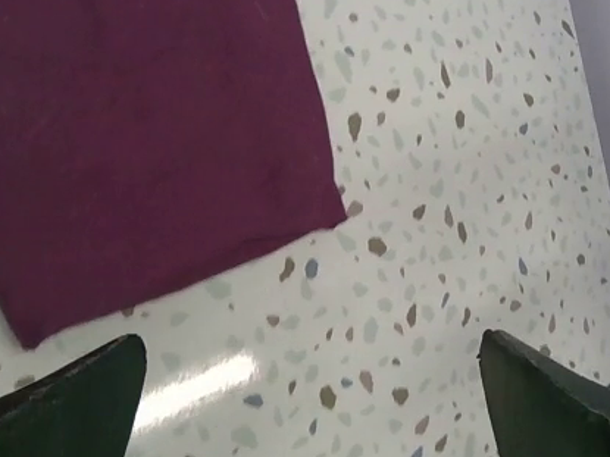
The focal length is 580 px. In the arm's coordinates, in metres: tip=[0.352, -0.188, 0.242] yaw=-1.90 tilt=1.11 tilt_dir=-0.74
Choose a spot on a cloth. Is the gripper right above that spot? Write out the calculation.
Cloth: pixel (94, 44)
Going straight down, the gripper lands at: (77, 325)
Error right in the image ≈ -0.006 m (as if seen from straight overhead; perspective puts the point's pixel right of the landing spot)
Error up in the image ≈ 0.156 m
Image right, in the arm's axes = (cos(yaw), sin(yaw)) = (cos(-1.90), sin(-1.90)) = (-0.323, -0.946)
Image up, in the arm's axes = (-sin(yaw), cos(yaw)) = (0.946, -0.323)
Move = error right × image right + error up × image up = -0.006 × (-0.323, -0.946) + 0.156 × (0.946, -0.323) = (0.150, -0.045) m
Target = tip + move = (0.352, -0.188) + (0.150, -0.045) = (0.502, -0.233) m
Distance to move = √(0.150² + (-0.045)²) = 0.157 m
Lined up (within 0.02 m)? 0.157 ≥ 0.02, so no
